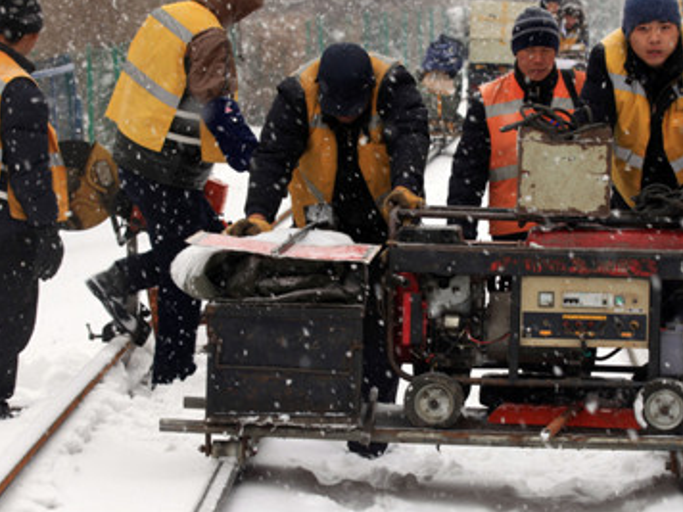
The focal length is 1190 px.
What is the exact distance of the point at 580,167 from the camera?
5.01 meters

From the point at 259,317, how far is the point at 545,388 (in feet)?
4.37

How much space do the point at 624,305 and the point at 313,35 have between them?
23.3 metres

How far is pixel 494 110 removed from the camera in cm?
613

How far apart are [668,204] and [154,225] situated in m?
2.96

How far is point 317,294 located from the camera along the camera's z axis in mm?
4949

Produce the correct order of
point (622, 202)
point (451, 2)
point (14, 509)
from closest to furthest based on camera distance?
point (14, 509) → point (622, 202) → point (451, 2)

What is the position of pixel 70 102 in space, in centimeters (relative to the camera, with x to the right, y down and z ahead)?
(-328, -186, 1469)

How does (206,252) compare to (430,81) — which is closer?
(206,252)

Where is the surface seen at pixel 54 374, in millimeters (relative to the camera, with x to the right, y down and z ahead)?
(-1702, 709, 7200)

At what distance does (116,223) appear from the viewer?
7.63 meters

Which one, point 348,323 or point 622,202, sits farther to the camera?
point 622,202

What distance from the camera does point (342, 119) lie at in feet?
18.8

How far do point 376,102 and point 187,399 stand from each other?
1.68 meters

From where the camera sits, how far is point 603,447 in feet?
15.9

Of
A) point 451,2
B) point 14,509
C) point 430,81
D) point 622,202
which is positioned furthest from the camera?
point 451,2

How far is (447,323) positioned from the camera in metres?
5.04

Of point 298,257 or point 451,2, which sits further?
point 451,2

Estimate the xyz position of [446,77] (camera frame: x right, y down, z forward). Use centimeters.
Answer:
(157, -268, 1780)

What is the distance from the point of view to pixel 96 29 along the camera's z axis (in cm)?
2916

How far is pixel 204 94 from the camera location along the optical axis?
6.36m

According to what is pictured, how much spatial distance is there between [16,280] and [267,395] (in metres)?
1.80

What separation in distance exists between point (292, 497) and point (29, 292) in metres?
1.97
